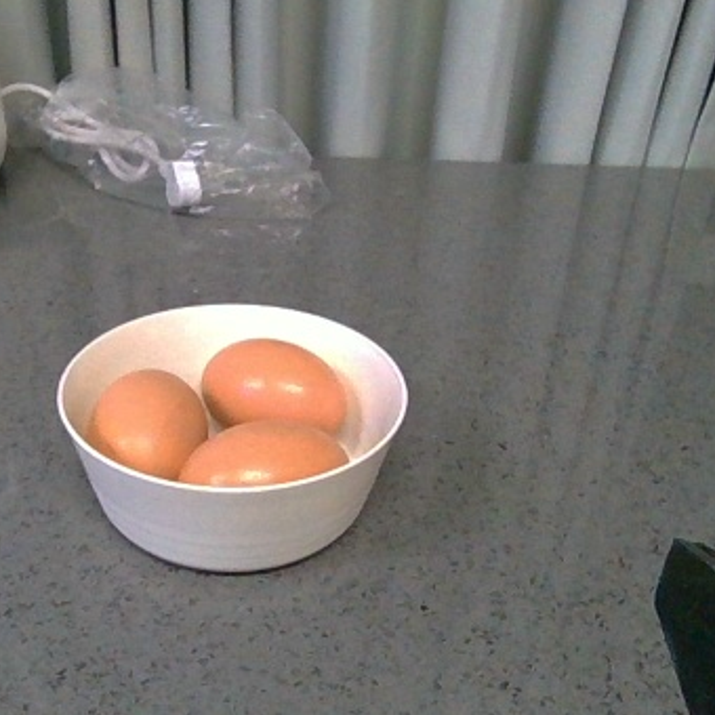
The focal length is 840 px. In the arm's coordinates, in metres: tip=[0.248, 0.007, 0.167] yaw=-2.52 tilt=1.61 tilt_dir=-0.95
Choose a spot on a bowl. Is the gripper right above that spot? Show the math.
Bowl: at (226, 512)
Spot straight below the gripper: below the picture
Gap right in the picture ≈ -0.013 m
Gap up in the picture ≈ 0.120 m
Picture right, in the arm's axes = (cos(yaw), sin(yaw)) = (cos(-2.52), sin(-2.52)) = (-0.813, -0.582)
Picture up, in the arm's axes = (-sin(yaw), cos(yaw)) = (0.582, -0.813)
Move = gap right * picture right + gap up * picture up = -0.013 * (-0.813, -0.582) + 0.120 * (0.582, -0.813) = (0.080, -0.090) m
Goal = tip + move = (0.248, 0.007) + (0.080, -0.090) = (0.328, -0.083) m
Distance to move = sqrt(0.080^2 + (-0.090)^2) = 0.120 m
Lined up (within 0.02 m)? 0.120 >= 0.02, so no
